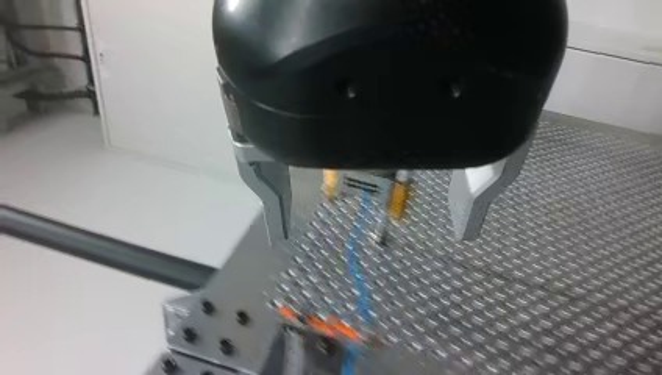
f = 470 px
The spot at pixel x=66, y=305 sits 1235 mm from the camera.
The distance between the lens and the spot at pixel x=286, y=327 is 382 mm.
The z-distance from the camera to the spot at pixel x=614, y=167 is 723 mm.
